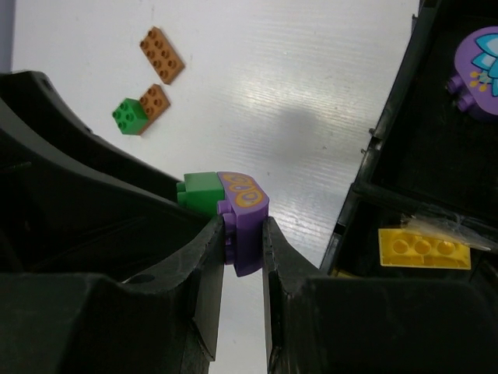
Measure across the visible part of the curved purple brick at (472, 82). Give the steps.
Real size: about 5.7 cm
Endpoints: (472, 33), (472, 115)
Size in pixels = 115 - 33 = 82 px
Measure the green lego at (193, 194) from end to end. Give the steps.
Real size: about 2.4 cm
Endpoints: (177, 194), (224, 194)
Size in pixels = 224 - 177 = 47 px
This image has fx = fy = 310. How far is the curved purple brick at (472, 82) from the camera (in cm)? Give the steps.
Distance from the camera = focal length * real size / size in pixels = 310 * 5.7 / 82 = 21.5 cm
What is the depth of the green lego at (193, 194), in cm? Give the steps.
Distance from the camera = focal length * real size / size in pixels = 310 * 2.4 / 47 = 15.8 cm
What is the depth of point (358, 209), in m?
0.21
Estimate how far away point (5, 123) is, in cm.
11.2
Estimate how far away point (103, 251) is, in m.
0.14
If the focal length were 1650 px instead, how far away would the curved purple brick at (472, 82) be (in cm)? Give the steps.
Distance from the camera = focal length * real size / size in pixels = 1650 * 5.7 / 82 = 114.7 cm
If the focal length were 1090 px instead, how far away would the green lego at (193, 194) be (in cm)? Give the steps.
Distance from the camera = focal length * real size / size in pixels = 1090 * 2.4 / 47 = 55.7 cm
